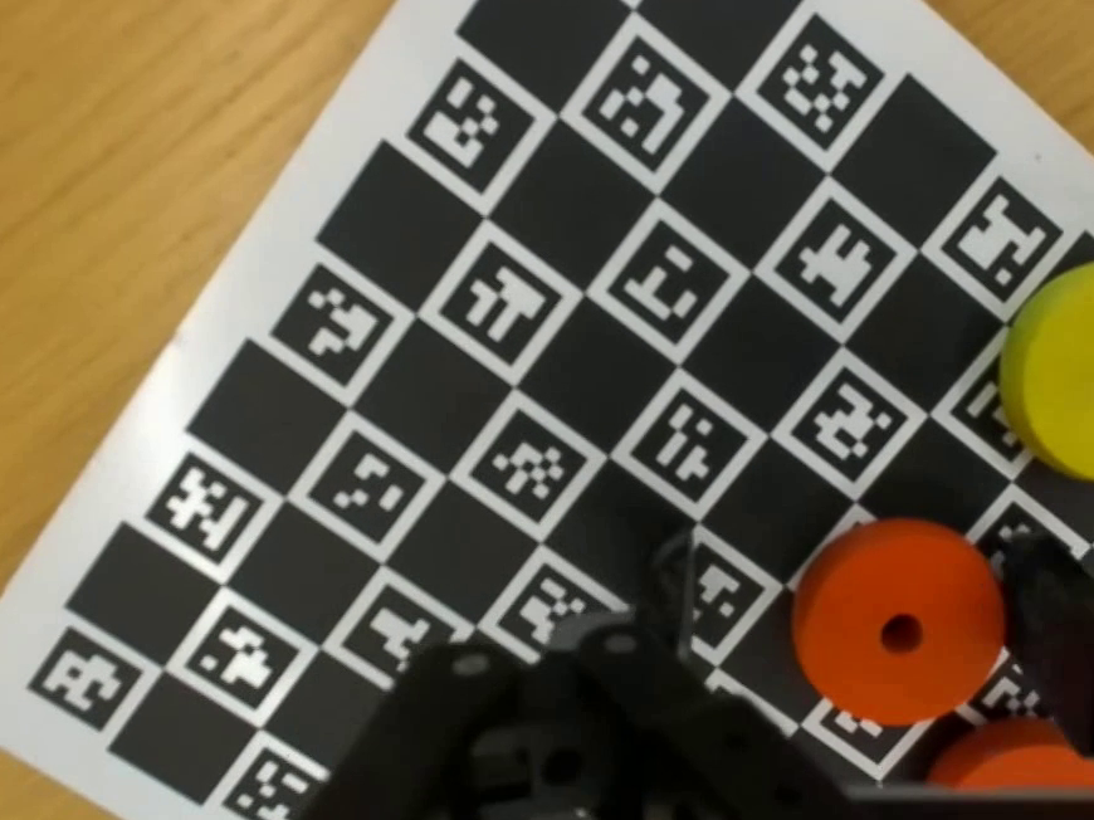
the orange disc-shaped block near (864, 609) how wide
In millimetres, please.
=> 36 millimetres.
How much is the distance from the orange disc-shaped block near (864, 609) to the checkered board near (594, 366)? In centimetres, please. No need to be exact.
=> 6 centimetres.
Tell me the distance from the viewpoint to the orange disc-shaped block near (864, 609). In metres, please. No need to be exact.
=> 0.16 metres.
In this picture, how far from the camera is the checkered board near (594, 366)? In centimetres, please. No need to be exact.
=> 16 centimetres.
